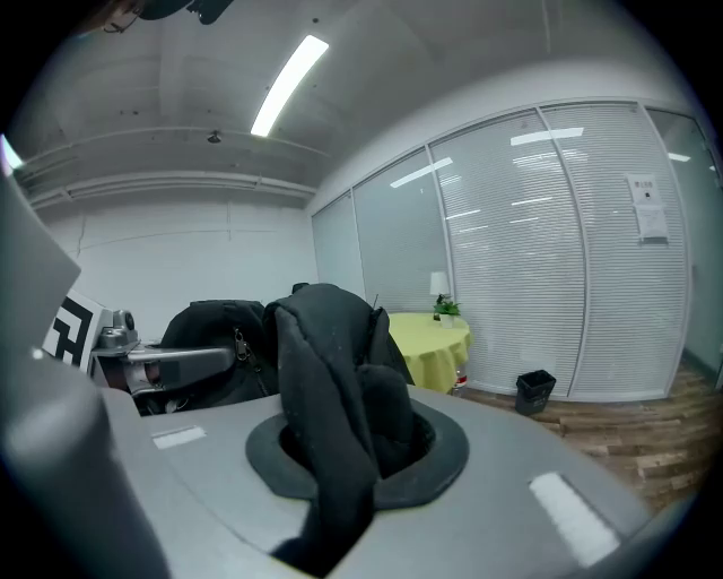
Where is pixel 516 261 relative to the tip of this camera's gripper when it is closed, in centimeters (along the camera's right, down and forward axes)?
(123.9, -28.2, 97.0)

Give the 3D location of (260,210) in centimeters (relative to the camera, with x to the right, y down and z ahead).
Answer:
(-176.0, -137.4, 253.7)

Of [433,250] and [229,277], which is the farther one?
[229,277]

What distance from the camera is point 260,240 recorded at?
253.2 centimetres

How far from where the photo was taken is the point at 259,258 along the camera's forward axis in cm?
251.5

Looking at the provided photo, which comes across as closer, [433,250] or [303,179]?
[433,250]

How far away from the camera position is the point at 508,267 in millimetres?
1126

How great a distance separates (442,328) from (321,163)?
3.18 metres

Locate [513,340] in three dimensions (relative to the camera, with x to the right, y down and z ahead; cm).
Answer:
(129.6, 43.4, 114.9)

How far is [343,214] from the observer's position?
7.710 ft

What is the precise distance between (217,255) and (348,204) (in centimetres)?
212.9

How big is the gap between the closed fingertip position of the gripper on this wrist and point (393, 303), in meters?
1.88

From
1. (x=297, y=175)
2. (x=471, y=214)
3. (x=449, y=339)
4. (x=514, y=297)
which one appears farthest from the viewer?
(x=297, y=175)

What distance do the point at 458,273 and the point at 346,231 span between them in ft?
5.22

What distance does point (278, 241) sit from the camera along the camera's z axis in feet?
8.91

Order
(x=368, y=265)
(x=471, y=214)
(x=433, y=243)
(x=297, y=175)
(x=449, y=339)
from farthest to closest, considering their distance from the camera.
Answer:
(x=297, y=175), (x=368, y=265), (x=433, y=243), (x=471, y=214), (x=449, y=339)

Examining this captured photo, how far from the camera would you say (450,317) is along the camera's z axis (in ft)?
3.54

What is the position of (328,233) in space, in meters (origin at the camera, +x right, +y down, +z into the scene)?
(-0.553, -0.921, 2.654)

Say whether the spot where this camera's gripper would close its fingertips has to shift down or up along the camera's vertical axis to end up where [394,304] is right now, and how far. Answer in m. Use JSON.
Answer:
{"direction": "down", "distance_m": 0.113}

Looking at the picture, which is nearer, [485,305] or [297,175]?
[485,305]

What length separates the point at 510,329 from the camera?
3.830 feet

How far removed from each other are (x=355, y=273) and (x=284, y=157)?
227.7cm

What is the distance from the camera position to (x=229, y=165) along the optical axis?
1928 millimetres

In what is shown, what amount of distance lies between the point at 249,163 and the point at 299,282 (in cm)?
223.6

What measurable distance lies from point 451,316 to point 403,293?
0.79 metres

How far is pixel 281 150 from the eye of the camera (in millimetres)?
2127

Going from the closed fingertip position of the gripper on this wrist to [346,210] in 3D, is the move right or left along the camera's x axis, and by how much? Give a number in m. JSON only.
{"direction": "left", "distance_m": 0.224}
